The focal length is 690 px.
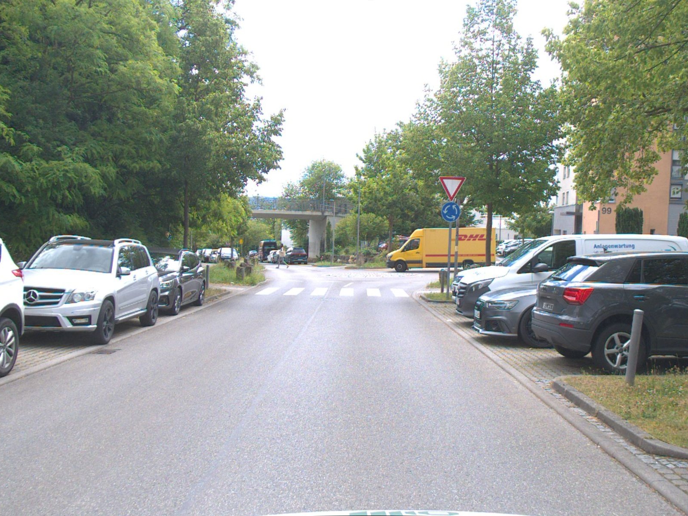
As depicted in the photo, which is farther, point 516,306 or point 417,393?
point 516,306

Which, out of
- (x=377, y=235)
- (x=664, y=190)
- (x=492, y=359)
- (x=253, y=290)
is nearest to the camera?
(x=492, y=359)

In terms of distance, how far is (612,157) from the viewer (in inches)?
973

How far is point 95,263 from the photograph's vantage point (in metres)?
14.0

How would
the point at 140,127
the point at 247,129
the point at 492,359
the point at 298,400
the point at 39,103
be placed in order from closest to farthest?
the point at 298,400 < the point at 492,359 < the point at 39,103 < the point at 247,129 < the point at 140,127

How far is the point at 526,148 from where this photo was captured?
20.8 m

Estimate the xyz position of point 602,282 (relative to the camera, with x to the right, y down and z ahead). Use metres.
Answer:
(3.29, 0.30, 8.74)

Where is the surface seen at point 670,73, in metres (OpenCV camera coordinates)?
(3.35, -1.80, 6.99)

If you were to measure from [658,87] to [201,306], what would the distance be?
13.9 m

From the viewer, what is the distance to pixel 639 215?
51046 mm

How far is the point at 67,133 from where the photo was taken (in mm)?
19912

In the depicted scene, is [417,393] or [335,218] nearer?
[417,393]

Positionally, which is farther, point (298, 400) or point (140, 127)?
point (140, 127)

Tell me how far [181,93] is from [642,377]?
56.6ft

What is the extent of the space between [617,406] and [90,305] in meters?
7.83

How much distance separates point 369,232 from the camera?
6783 centimetres

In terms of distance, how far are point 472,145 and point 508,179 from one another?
4.03 m

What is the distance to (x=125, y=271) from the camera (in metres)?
12.2

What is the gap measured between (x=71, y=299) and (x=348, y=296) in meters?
13.5

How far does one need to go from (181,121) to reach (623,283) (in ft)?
49.9

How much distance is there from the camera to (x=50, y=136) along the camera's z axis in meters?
18.2

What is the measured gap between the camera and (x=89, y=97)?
21577 mm

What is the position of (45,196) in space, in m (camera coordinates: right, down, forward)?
(-7.30, -1.44, 17.23)
